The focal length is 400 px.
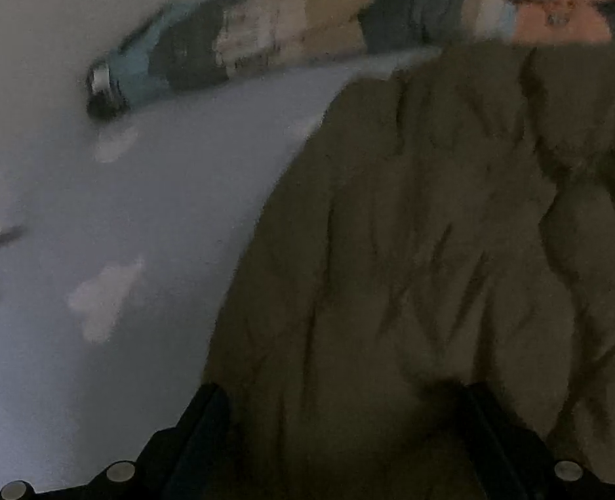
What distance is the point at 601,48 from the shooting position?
172mm

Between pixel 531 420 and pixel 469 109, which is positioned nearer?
pixel 531 420

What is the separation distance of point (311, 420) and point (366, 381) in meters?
0.022

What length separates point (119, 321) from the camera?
30.9cm

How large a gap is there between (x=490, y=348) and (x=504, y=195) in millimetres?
77

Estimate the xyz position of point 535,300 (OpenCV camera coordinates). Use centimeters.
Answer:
(7.7, 1.6, 12.1)

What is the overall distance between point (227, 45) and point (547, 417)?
791 mm

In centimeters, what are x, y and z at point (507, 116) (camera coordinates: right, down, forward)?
(10.6, -7.5, 19.2)

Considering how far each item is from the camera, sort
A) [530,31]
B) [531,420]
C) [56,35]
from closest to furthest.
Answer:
1. [531,420]
2. [530,31]
3. [56,35]

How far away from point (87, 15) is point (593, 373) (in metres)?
1.104

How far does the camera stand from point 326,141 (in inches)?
8.61

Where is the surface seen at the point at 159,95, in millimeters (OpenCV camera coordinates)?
(-319, -331, 780)

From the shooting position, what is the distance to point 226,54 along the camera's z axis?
2.316 ft

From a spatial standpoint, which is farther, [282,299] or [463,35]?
[463,35]

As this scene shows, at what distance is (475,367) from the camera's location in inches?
4.56

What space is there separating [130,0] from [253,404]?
1150 millimetres

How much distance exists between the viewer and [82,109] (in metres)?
0.804

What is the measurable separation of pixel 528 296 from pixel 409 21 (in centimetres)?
66.3

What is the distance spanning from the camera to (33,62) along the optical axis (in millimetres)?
652

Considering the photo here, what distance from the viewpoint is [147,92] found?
77.8 centimetres

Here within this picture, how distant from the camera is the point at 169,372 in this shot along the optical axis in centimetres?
25.6

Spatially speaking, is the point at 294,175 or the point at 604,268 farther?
the point at 294,175

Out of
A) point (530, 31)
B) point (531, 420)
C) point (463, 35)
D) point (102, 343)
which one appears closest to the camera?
point (531, 420)
